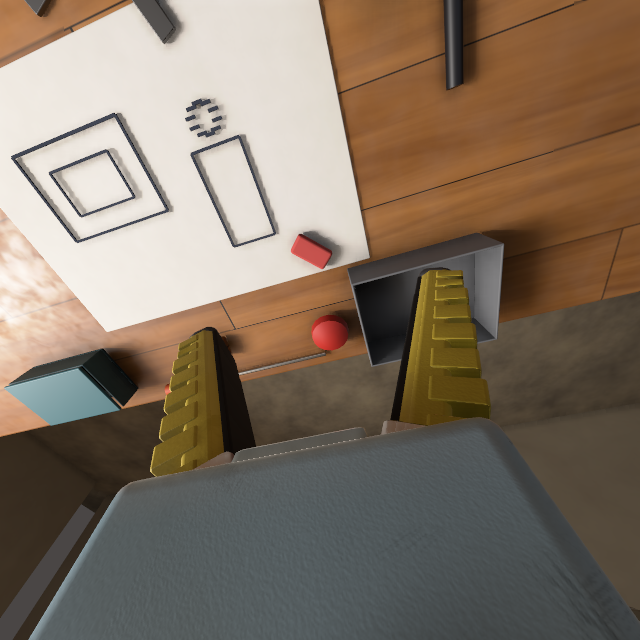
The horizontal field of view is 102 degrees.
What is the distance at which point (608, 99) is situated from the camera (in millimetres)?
275

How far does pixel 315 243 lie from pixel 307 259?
24 mm

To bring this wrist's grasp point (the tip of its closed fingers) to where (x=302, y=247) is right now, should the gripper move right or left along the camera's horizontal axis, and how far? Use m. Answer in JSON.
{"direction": "left", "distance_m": 0.022}

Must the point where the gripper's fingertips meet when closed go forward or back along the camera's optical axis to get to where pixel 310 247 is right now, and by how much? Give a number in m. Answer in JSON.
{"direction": "forward", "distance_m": 0.197}

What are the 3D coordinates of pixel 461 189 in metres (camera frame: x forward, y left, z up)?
(0.319, -0.176, 0.162)

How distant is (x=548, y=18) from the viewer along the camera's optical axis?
244mm

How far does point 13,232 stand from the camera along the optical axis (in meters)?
0.344

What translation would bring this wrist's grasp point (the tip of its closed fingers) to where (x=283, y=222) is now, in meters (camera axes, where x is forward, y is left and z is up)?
(0.195, 0.047, 0.128)

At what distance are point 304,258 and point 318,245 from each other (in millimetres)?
25

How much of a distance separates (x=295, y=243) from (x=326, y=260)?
1.84 inches

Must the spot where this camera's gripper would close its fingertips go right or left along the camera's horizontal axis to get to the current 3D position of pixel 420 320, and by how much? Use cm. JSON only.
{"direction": "right", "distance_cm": 3.7}

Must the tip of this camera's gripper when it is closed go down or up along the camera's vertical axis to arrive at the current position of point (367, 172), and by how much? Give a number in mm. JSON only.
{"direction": "up", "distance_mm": 179}

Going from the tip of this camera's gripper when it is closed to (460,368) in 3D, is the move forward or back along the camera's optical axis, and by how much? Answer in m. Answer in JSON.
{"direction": "back", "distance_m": 0.071}

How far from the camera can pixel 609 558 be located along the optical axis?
1.118 metres

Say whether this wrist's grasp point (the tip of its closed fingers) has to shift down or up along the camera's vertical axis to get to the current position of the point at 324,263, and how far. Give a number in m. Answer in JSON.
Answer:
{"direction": "up", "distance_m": 0.078}

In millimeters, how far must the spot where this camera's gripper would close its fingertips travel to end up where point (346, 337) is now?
263

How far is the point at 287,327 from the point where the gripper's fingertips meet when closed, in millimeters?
286

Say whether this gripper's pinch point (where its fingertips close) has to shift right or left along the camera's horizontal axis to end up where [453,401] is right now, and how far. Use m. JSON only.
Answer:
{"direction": "right", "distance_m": 0.033}

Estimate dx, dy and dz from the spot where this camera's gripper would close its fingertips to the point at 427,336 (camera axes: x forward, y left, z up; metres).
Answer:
(-0.057, -0.036, -0.004)

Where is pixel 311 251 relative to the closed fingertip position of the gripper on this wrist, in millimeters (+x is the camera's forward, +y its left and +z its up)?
(200, 10, 92)
